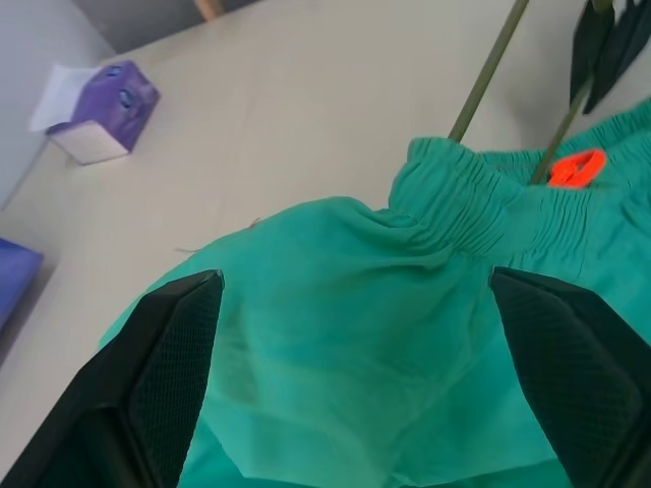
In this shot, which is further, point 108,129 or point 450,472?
point 108,129

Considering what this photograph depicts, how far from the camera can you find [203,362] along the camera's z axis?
9.0cm

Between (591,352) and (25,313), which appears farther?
(25,313)

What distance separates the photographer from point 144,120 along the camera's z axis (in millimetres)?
534

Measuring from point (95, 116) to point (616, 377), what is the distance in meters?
0.541

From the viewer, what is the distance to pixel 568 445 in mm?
72

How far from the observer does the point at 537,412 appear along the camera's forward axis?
0.083 meters

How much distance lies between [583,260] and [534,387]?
119 millimetres

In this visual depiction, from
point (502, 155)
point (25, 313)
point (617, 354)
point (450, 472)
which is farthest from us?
point (25, 313)

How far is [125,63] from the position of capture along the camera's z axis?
510 mm

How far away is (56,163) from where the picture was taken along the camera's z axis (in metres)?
0.570

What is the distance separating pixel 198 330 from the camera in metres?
0.086

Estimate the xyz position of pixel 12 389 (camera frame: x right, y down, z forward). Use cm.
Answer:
(-28.2, 13.0, 35.6)

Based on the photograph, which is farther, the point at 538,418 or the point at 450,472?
the point at 450,472

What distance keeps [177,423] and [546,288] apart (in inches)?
2.96

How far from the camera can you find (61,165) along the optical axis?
0.562 meters

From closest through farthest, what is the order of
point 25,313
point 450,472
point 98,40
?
point 450,472 → point 25,313 → point 98,40

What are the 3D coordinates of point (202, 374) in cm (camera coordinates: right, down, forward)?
(-2.7, 2.9, 8.9)

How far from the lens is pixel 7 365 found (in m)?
0.375

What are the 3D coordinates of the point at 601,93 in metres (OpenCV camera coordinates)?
(0.143, -0.080, 0.206)

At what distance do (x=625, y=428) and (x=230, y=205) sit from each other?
0.365m

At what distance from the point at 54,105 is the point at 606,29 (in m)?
0.569
